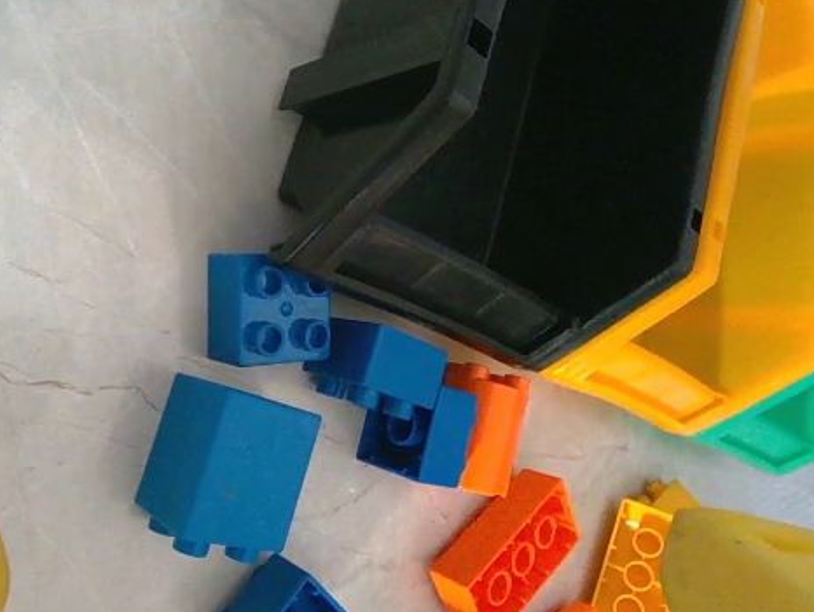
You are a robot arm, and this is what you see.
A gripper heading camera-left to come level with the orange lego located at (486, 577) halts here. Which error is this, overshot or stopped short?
overshot

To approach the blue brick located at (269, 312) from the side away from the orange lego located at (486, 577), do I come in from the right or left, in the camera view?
left

